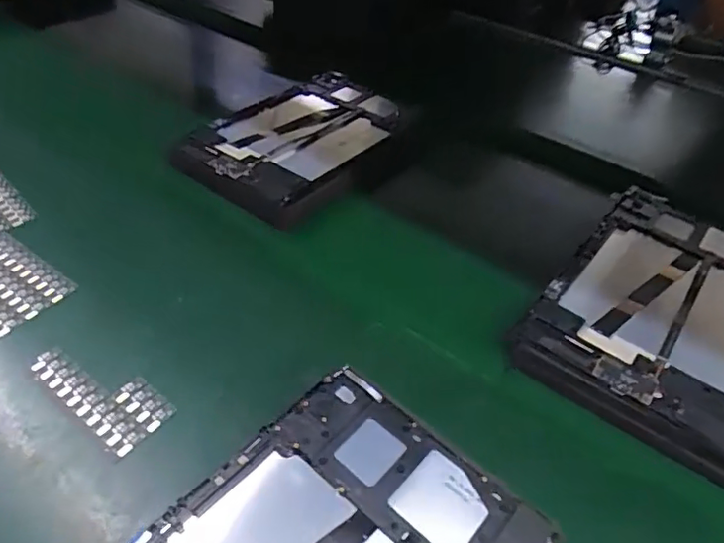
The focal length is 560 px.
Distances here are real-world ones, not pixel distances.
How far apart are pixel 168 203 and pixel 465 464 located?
0.41 m

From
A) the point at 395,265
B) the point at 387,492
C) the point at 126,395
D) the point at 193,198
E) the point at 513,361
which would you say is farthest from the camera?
the point at 193,198

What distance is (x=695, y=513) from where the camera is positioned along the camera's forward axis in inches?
12.60

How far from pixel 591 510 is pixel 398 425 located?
0.12m

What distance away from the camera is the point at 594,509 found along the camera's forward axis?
1.045 ft

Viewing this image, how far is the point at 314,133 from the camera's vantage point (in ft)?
1.80

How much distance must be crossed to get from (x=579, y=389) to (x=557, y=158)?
33.7 cm

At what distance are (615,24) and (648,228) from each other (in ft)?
1.97

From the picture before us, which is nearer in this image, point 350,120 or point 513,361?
point 513,361

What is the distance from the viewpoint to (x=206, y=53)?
80.1cm

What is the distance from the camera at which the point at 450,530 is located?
271mm

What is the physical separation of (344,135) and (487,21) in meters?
0.61

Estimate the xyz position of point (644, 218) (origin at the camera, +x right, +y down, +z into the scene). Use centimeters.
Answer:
(24.8, -4.7, 49.1)

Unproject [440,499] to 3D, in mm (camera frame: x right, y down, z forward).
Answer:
(40, 116, 282)

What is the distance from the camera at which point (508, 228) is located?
64.2cm

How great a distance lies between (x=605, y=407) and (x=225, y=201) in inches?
13.80

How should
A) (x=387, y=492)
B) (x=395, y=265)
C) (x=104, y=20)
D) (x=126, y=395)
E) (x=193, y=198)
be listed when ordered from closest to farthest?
(x=387, y=492) < (x=126, y=395) < (x=395, y=265) < (x=193, y=198) < (x=104, y=20)

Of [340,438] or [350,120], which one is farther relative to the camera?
[350,120]

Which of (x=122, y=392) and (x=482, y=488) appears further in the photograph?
(x=122, y=392)

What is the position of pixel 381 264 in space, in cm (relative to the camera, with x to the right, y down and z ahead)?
(1.6, -0.6, 46.7)

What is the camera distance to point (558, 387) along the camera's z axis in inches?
14.28

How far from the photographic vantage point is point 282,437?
0.30m

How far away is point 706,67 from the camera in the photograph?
33.93 inches
